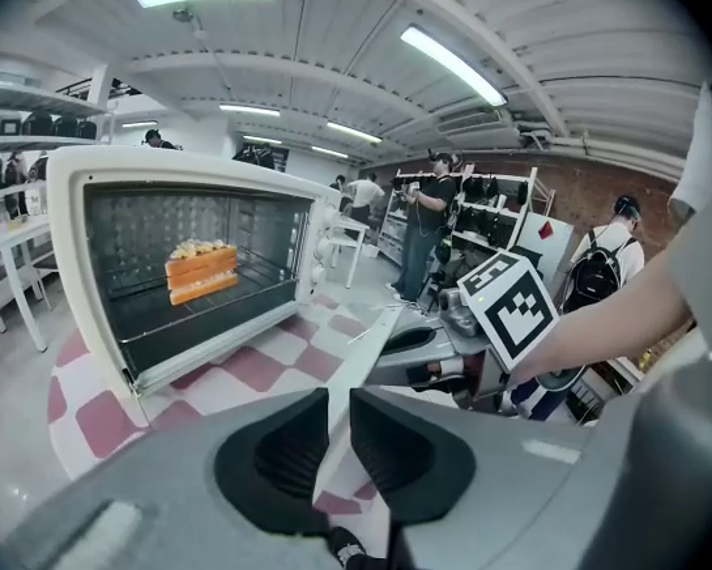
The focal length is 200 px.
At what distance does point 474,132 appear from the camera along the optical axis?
2.360 metres

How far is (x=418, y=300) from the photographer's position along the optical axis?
2.702 m

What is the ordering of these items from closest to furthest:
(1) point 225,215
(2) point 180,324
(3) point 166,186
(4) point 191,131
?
1. (3) point 166,186
2. (2) point 180,324
3. (1) point 225,215
4. (4) point 191,131

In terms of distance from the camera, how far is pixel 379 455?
0.077 metres

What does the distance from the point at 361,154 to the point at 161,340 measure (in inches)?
215.57

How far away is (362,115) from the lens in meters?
3.193

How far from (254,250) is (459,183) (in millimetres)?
3114

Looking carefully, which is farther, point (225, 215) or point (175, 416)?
point (225, 215)

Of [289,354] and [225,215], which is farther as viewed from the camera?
[225,215]

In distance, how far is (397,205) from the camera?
12.880ft

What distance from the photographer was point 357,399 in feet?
0.317

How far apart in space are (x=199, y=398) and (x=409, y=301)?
2554 millimetres

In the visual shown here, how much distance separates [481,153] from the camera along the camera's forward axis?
9.041ft

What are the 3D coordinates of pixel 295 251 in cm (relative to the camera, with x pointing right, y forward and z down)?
(-11.6, 37.1, -6.6)

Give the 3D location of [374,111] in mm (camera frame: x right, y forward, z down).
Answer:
(403, 2967, -3153)

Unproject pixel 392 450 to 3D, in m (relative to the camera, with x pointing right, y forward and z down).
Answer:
(0.018, 0.070, 0.071)

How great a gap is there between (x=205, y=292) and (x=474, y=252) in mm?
2811

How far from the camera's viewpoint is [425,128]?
3.026 m

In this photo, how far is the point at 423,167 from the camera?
3.617m

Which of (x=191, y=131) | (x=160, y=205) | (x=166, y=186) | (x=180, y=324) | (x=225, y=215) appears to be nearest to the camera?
(x=166, y=186)

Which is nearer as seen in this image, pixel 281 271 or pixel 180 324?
pixel 180 324

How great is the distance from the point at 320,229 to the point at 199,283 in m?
0.231

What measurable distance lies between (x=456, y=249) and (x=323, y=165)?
391.7 centimetres
